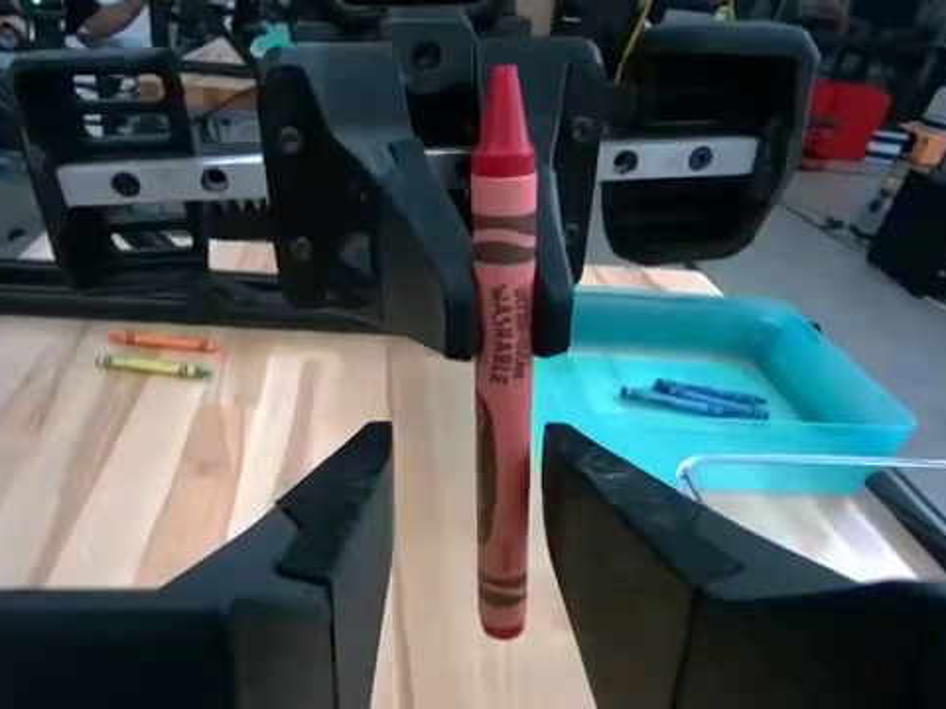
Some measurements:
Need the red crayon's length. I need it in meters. 0.093 meters.
